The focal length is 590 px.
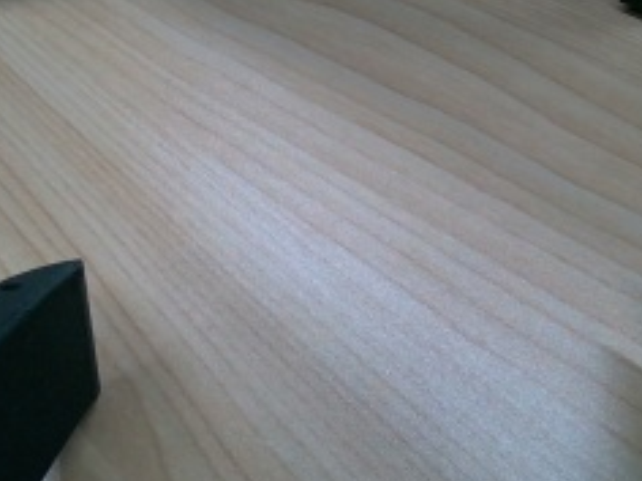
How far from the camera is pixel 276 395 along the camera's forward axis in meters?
0.115

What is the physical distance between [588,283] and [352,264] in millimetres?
52

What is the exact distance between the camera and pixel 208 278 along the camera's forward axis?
132 millimetres

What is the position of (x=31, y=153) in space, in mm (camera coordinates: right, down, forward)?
(-76, -23, 155)

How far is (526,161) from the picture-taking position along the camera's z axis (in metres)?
0.152

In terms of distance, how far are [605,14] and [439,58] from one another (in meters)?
0.062

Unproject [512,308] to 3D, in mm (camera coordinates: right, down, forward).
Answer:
(41, 15, 127)

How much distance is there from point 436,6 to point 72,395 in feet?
0.546

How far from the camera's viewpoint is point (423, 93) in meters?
0.168

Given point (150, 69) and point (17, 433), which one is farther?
point (150, 69)

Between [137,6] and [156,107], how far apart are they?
5.2 cm

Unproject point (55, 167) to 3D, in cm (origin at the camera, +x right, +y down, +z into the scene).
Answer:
(-6.8, -1.9, 15.2)

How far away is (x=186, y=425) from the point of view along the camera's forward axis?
0.368 ft

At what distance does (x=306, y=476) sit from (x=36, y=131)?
0.116 metres

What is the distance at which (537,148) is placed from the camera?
155 mm

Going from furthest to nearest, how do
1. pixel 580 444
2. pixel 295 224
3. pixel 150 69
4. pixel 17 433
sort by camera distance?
pixel 150 69 > pixel 295 224 > pixel 580 444 > pixel 17 433

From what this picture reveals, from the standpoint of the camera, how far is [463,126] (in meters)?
0.161

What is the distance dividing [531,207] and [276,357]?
72mm

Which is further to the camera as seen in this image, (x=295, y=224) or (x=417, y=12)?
(x=417, y=12)

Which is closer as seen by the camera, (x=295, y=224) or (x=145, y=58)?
(x=295, y=224)

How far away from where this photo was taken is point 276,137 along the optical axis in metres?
0.158

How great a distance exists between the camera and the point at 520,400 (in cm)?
11.5

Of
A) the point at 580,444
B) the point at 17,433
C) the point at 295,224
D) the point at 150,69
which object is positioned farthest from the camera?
the point at 150,69
